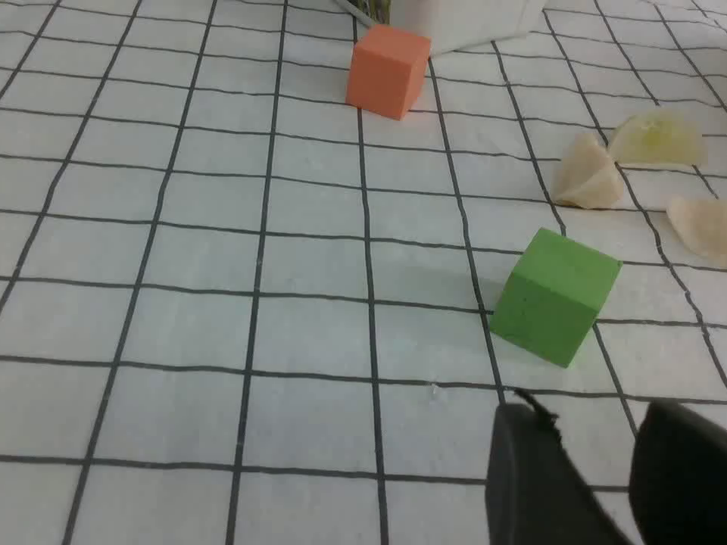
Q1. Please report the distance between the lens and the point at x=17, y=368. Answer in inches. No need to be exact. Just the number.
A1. 10

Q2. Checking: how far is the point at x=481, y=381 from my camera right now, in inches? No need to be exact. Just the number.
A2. 11

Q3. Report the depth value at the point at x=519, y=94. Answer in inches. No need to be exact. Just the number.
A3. 17

